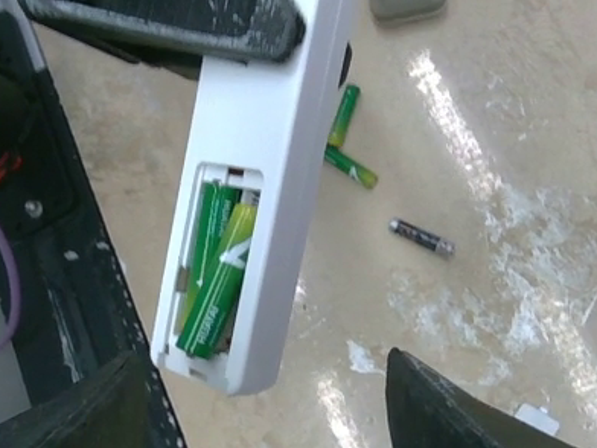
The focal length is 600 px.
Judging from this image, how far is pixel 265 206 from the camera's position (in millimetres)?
155

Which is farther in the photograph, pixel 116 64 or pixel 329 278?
pixel 116 64

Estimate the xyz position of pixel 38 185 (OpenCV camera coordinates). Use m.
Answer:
(-0.208, -0.031, 0.475)

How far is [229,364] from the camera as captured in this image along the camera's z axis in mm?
155

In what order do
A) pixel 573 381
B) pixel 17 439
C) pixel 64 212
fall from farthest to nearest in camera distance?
pixel 64 212
pixel 573 381
pixel 17 439

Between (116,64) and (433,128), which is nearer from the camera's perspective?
(433,128)

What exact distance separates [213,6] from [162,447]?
338 millimetres

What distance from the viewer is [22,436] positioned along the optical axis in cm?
8.4

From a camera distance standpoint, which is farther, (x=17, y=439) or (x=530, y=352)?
(x=530, y=352)

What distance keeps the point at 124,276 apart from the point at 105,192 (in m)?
0.070

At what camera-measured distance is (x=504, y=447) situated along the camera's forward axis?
0.271 ft

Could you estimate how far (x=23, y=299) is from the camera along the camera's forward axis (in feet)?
1.519

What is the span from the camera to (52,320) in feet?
1.484

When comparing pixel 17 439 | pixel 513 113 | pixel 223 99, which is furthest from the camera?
pixel 513 113

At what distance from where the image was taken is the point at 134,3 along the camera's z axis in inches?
6.89

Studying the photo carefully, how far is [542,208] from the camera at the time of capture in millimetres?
377

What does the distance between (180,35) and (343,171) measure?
258mm

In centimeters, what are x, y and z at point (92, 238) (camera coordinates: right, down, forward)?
(-16.1, 1.1, 46.2)

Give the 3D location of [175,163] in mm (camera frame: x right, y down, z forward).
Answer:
(-93, -45, 456)

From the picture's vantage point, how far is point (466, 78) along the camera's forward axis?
407 millimetres

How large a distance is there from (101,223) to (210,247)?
12.80 inches

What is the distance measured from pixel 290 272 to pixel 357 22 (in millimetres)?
318

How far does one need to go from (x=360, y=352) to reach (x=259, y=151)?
258 mm
